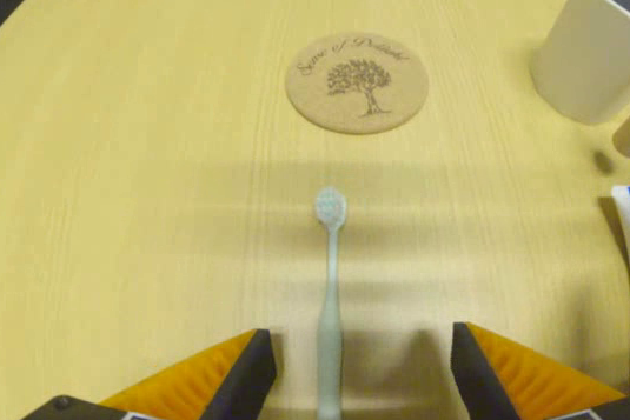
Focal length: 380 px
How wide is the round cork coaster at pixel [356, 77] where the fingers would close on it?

3.5 inches

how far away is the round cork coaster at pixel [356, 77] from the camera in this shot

9.1 inches

